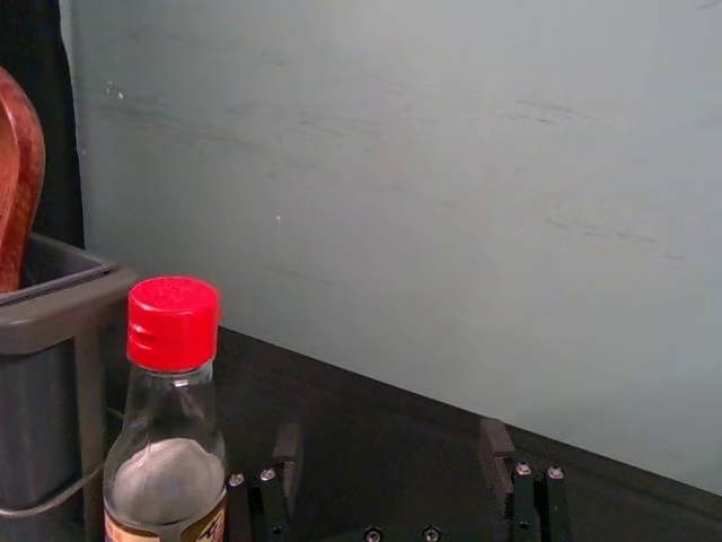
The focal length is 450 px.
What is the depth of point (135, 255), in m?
0.86
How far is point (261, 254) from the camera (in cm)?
77.7
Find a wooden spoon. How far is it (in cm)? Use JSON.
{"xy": [20, 132], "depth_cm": 16.8}
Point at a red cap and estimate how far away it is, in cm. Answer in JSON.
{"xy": [174, 311], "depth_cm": 14.0}
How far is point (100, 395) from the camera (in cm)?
17.7
